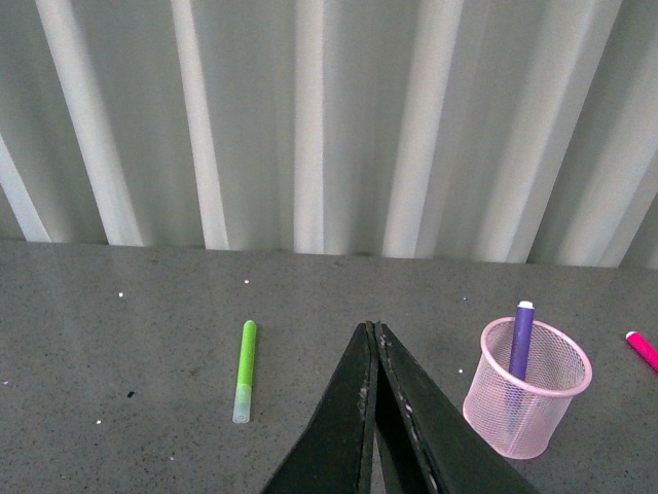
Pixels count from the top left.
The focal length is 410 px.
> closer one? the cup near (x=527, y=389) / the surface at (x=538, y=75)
The cup near (x=527, y=389) is the nearer one.
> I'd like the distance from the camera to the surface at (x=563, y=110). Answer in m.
Approximately 0.533 m.
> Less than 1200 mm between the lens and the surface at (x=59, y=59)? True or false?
true
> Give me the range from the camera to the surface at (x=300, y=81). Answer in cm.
Maybe 53.3 cm.
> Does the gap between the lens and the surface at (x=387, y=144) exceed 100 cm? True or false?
false
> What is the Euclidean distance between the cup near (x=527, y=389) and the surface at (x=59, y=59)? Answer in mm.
Roughly 630 mm in a straight line.
